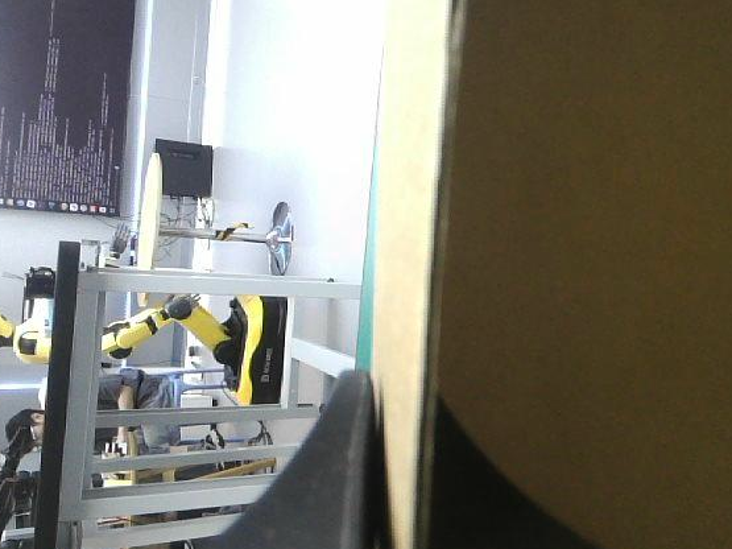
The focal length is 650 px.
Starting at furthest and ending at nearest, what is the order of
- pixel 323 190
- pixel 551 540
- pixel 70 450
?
pixel 323 190 → pixel 70 450 → pixel 551 540

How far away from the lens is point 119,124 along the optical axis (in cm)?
401.4

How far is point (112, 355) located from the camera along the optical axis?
269.6 cm

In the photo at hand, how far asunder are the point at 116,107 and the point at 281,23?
158.2 centimetres

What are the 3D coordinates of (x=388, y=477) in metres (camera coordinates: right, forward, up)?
(0.003, 0.092, -0.028)

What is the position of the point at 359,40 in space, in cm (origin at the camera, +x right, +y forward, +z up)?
(-2.2, 214.7, 78.4)

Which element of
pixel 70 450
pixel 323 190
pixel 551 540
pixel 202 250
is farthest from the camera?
pixel 202 250

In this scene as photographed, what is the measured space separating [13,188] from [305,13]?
2.234 metres

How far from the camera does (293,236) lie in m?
2.590

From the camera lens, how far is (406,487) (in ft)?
0.259

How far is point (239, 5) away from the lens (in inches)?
144.15

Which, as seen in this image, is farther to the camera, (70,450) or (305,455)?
(70,450)

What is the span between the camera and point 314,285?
163.5 centimetres

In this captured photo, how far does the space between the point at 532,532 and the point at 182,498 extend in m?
1.662

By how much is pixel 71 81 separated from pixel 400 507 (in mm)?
4411

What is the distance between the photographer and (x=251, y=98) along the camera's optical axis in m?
3.306

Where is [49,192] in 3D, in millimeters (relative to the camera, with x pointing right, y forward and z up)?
(-1867, 3894, 491)

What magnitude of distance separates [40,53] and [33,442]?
8.758 ft

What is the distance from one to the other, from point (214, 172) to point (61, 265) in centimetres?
269.9

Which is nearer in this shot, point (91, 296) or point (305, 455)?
point (305, 455)

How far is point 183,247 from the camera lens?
13.006ft

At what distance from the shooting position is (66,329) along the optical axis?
132.4 centimetres

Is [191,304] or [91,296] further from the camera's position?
[191,304]
